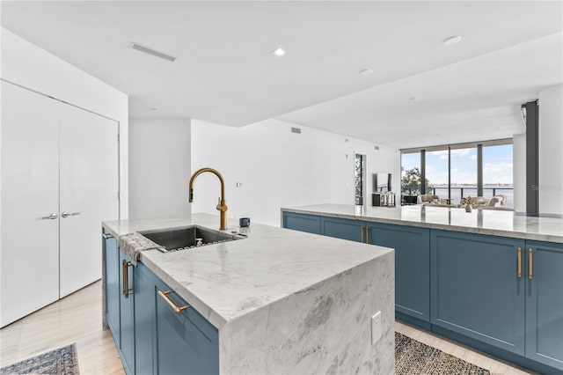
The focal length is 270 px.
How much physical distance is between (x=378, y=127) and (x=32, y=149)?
22.2 ft

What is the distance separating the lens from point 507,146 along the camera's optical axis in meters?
9.27

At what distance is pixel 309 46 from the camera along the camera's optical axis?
2.44 metres

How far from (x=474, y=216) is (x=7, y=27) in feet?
14.0

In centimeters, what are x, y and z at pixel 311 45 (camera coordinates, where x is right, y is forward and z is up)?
(27, 242, 128)

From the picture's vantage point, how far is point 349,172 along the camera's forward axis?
8.43 meters

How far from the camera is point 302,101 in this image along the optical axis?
161 inches

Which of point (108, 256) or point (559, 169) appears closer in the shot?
point (108, 256)

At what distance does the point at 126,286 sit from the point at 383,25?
256cm

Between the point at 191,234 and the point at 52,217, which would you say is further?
the point at 52,217

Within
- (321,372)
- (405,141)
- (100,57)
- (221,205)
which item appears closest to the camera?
(321,372)

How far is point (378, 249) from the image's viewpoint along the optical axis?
1309 millimetres

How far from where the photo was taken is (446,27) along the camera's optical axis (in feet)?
7.10

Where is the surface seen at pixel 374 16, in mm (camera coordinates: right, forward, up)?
(697, 2016, 1284)

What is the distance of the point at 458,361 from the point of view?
183 centimetres

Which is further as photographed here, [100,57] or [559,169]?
[559,169]

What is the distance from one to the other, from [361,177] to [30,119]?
8591 millimetres

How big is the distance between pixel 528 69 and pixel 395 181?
7.93m

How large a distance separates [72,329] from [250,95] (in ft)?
10.4

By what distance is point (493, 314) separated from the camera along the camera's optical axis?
1.82 m

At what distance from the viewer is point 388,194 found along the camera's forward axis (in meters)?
9.67

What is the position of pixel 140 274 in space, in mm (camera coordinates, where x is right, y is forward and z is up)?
(-690, 1312, -423)

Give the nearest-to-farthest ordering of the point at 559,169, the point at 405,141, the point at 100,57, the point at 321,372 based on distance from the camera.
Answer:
the point at 321,372, the point at 100,57, the point at 559,169, the point at 405,141
